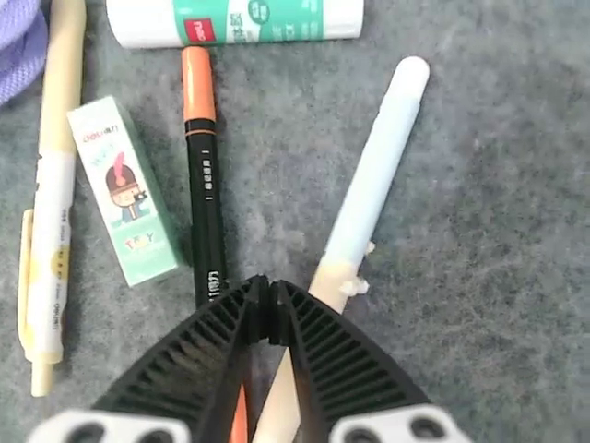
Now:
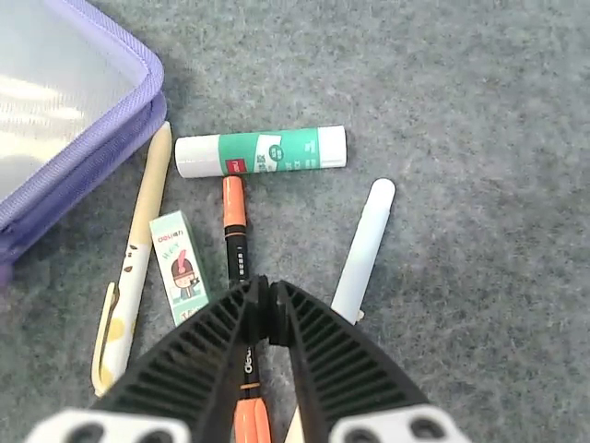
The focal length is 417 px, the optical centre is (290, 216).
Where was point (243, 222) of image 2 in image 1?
[212, 116]
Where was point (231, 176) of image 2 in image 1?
[193, 47]
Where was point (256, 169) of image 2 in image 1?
[230, 36]
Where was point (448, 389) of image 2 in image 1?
[478, 344]
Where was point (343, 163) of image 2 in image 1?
[356, 33]
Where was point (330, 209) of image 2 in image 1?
[335, 101]
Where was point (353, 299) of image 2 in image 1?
[361, 228]
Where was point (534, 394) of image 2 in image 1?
[586, 351]
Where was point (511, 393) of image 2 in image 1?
[556, 349]
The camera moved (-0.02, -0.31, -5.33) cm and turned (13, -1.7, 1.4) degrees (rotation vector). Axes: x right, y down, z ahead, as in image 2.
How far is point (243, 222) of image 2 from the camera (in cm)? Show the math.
Match in image 1: (212, 116)
Lens distortion: small
Corrected for the turn = (212, 116) rotated by (-13, 1.7, -1.4) degrees = (226, 214)
Shift in x = 226 - 243 = -17 px
Pixels from centre = 226 - 290 = -64 px
Depth = (focal length * move right - pixels from centre * move ahead) / shift = (417 * (-0.02) - (-64) * (-5.33)) / (-17) = (-8.34 - 341.12) / (-17) = -349.46 / (-17) = 20.6 cm
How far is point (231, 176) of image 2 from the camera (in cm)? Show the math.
Match in image 1: (193, 47)
Lens distortion: small
Corrected for the turn = (193, 47) rotated by (-13, 1.7, -1.4) degrees = (209, 152)
Shift in y = 152 - 176 = -24 px
Pixels from centre = 152 - 216 = -64 px
Depth = (focal length * move down - pixels from centre * move ahead) / shift = (417 * (-0.31) - (-64) * (-5.33)) / (-24) = (-129.27 - 341.12) / (-24) = -470.39 / (-24) = 19.6 cm
